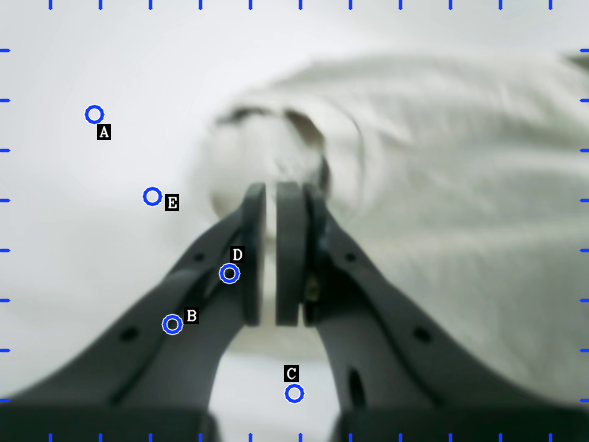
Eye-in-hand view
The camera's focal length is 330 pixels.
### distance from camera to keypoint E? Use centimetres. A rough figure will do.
Approximately 22cm.

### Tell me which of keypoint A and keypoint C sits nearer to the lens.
Keypoint C.

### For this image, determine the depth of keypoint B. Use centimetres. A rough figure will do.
Approximately 6cm.

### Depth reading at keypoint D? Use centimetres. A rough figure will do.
Approximately 8cm.

